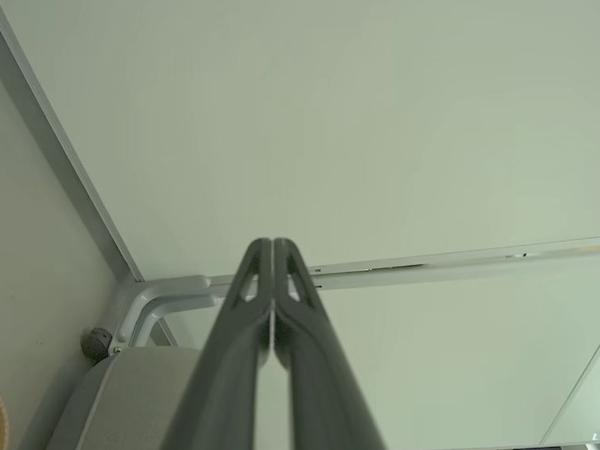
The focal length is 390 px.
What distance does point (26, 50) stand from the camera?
558 mm

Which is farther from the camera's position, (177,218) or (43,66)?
(177,218)

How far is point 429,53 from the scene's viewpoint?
601 millimetres

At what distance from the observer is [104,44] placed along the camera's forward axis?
56.2cm

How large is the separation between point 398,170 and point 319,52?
0.258 m

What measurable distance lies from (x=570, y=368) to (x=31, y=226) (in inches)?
53.57

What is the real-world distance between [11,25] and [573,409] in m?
1.699

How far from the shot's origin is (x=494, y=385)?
45.84 inches

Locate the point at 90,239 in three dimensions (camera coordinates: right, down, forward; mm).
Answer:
(-454, 33, 815)

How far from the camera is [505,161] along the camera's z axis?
28.42 inches

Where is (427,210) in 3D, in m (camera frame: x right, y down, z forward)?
(0.246, -0.028, 0.787)

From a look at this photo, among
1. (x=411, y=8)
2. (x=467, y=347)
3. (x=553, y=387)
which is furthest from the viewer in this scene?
(x=553, y=387)

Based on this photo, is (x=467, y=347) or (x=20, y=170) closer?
(x=20, y=170)

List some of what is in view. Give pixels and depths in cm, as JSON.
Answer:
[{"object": "wall panel", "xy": [508, 355], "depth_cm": 107.2}]

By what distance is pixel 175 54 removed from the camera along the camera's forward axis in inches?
22.80

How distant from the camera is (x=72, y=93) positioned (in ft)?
1.983

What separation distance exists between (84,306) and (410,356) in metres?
0.817

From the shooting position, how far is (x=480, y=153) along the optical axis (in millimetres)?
712
